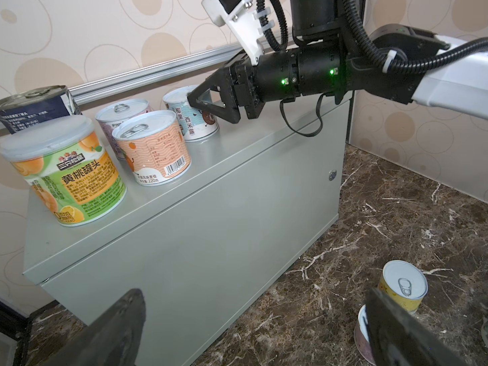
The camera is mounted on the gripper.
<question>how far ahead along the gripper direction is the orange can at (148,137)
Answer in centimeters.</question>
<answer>About 17.7 centimeters.</answer>
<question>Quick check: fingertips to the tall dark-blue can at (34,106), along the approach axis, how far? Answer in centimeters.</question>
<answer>About 18.8 centimeters.</answer>
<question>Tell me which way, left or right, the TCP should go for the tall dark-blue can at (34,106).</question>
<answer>left</answer>
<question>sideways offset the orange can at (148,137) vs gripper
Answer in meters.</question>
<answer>For the orange can at (148,137): 0.115 meters to the left.</answer>
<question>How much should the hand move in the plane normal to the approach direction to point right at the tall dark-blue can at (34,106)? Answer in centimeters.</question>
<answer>The sideways and vertical offset from the gripper's axis to the tall dark-blue can at (34,106) is 23.6 centimeters to the left and 3.9 centimeters up.</answer>
